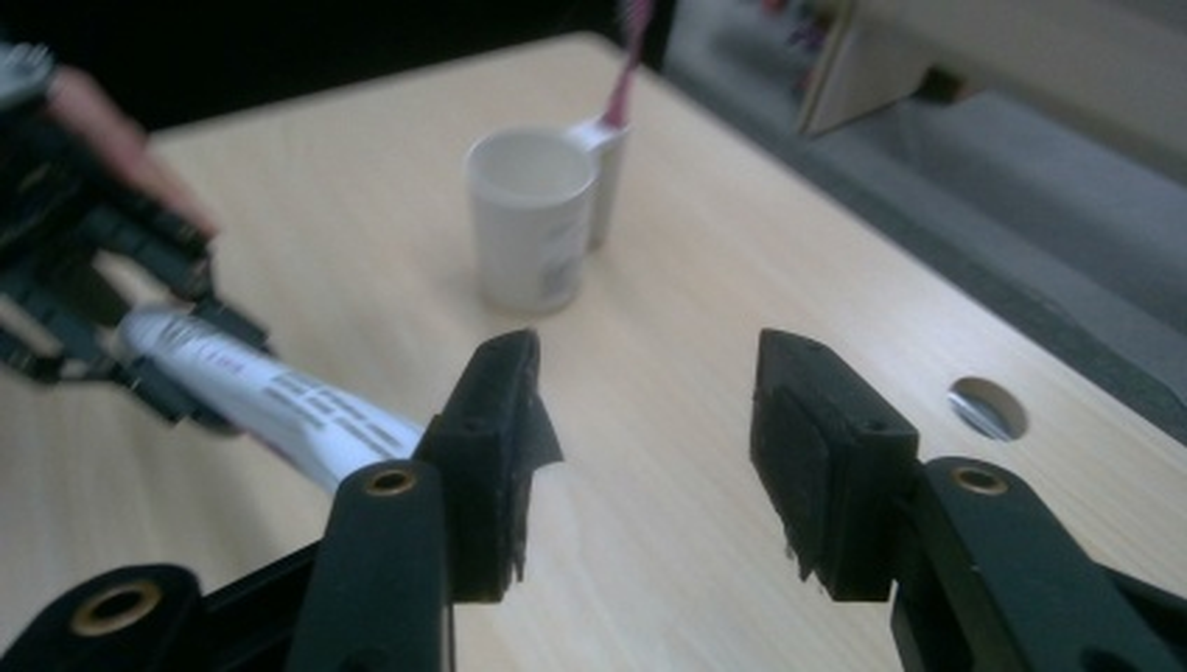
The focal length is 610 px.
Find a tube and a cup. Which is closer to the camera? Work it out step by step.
Tube: pixel (264, 385), depth ~ 20.3 cm
Cup: pixel (533, 217), depth ~ 32.1 cm
Comparison: 20.3 < 32.1
Closer: tube
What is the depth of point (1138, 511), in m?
0.35
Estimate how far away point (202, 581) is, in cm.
26.7
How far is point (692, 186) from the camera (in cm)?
45.9
